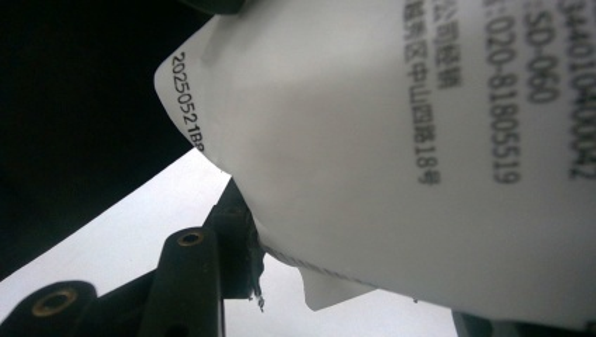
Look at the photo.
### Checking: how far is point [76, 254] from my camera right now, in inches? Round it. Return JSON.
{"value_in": 12}

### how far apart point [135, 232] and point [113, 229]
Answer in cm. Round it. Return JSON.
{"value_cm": 4}

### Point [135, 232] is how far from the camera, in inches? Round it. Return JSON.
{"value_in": 12}

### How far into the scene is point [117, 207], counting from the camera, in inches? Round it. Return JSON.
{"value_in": 14}

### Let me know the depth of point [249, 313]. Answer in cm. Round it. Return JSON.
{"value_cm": 20}

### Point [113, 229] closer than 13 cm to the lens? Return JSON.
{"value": false}

